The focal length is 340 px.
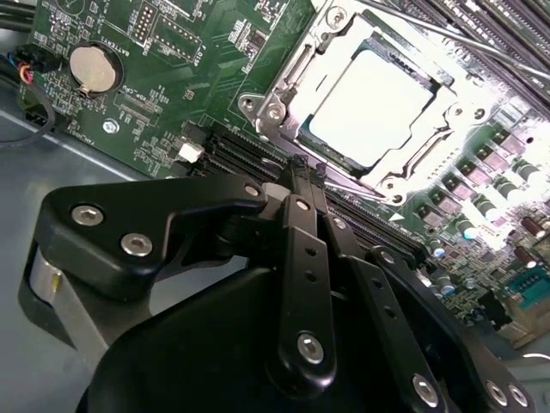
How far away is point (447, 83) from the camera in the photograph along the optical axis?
153 mm

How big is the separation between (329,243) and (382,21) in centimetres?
9.5

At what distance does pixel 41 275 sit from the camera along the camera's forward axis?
0.073 metres

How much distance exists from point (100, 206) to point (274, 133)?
0.335 feet

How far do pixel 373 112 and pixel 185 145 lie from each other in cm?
8.6

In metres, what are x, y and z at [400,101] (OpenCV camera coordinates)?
(0.057, -0.046, 0.151)

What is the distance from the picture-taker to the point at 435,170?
0.175m

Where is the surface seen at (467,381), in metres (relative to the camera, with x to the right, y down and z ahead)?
(0.046, 0.041, 0.079)

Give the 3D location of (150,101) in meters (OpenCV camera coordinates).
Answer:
(-0.058, -0.049, 0.162)

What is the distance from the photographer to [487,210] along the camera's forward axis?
17.8 cm

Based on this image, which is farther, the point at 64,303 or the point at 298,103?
the point at 298,103

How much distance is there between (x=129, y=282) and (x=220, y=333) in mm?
21

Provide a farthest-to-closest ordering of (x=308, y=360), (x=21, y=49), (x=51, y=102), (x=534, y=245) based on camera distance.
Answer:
(x=534, y=245) → (x=51, y=102) → (x=21, y=49) → (x=308, y=360)

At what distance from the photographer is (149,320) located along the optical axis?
6.4 cm

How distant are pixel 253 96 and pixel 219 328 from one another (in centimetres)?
11.7

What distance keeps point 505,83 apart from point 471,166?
0.131 ft

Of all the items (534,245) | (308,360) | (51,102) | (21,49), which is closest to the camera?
(308,360)

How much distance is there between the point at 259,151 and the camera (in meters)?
0.172

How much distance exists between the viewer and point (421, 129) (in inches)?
6.23

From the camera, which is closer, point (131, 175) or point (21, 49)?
point (21, 49)

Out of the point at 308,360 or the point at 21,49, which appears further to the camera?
the point at 21,49

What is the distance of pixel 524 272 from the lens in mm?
209

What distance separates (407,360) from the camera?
69 mm
